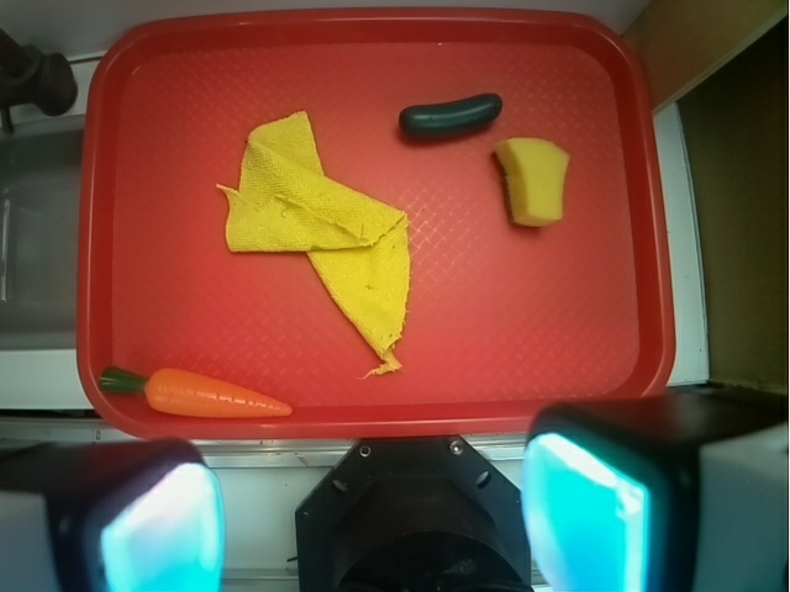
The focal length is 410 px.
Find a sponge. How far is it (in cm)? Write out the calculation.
Position in the image: (537, 179)
Opposite edges: (532, 138), (532, 226)
Span in pixels = 226 − 138 = 88 px
Actual span ≈ 5.8 cm
Distance from the camera = focal length × actual span ÷ span in pixels = 410 × 5.8 ÷ 88 = 27.0 cm
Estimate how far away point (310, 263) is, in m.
0.282
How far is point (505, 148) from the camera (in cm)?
26.8
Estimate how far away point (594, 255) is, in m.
0.289
